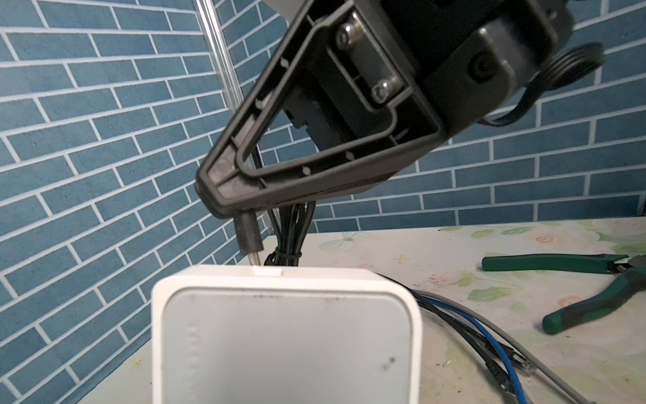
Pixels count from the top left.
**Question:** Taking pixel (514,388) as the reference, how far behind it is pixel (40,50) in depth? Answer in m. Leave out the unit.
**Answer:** 0.16

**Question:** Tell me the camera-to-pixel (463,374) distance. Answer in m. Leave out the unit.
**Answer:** 0.30

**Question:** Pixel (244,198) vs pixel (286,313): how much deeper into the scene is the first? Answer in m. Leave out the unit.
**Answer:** 0.02

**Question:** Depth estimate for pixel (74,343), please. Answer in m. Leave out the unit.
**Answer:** 0.39

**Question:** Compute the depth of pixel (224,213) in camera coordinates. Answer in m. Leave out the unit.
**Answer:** 0.09

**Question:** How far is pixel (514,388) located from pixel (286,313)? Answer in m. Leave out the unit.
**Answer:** 0.29

